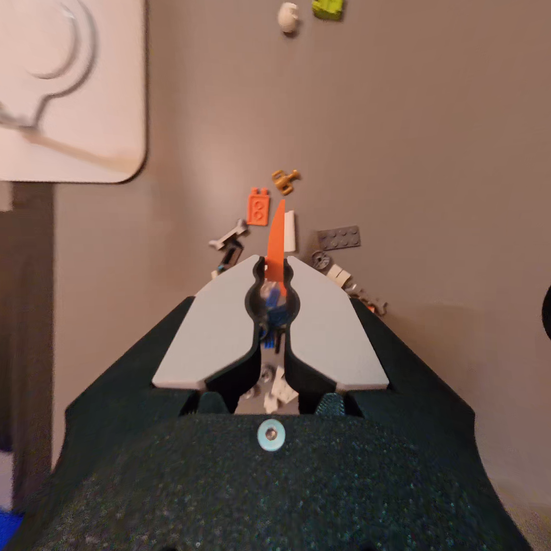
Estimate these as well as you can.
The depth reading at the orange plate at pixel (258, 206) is 192mm.
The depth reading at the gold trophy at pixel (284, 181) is 184mm.
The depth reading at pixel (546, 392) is 180mm.
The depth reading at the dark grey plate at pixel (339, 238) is 187mm.
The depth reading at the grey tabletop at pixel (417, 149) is 177mm.
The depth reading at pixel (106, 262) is 215mm.
